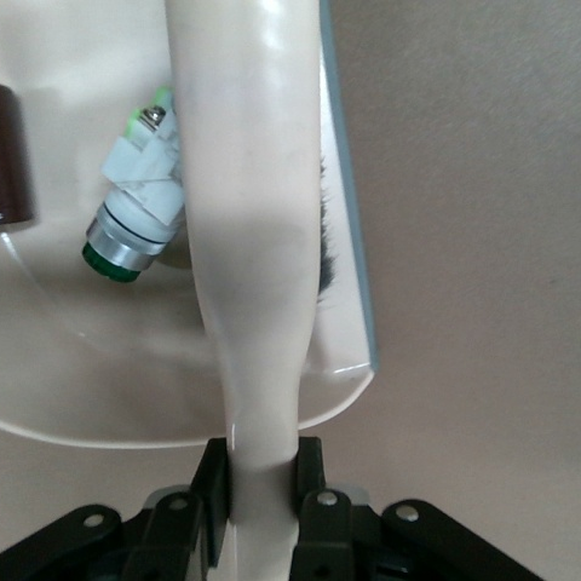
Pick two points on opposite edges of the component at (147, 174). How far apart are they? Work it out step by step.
True span ≈ 7.1 cm
Endpoints: (121, 280), (169, 90)
Apparent span = sqrt((169 - 121)^2 + (280 - 90)^2) = 196 px
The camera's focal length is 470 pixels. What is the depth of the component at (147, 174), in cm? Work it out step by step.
Depth = focal length * true span / apparent span = 470 * 7.1 / 196 = 17.0 cm
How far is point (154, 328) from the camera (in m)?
0.210
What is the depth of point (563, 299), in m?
0.187
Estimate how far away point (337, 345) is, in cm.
19.9
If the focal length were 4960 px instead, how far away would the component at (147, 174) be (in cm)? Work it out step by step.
Depth = focal length * true span / apparent span = 4960 * 7.1 / 196 = 179.7 cm
